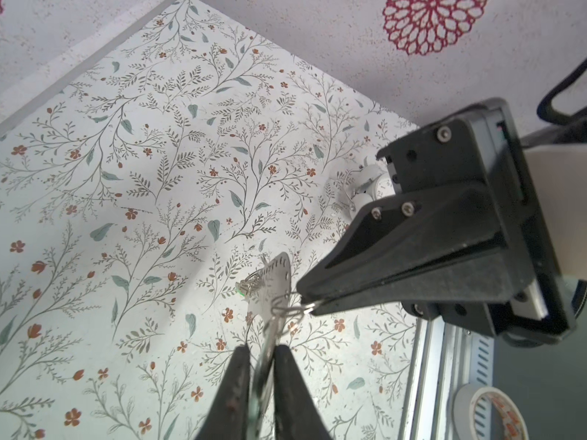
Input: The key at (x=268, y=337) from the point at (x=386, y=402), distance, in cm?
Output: 37.0 centimetres
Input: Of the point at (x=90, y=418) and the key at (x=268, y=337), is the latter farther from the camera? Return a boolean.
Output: False
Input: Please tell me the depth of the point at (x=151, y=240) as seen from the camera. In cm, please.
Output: 33.9 centimetres
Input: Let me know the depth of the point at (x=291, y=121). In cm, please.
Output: 50.5 centimetres
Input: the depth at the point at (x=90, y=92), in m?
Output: 0.388 metres
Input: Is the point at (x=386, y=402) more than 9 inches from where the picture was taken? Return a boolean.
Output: True
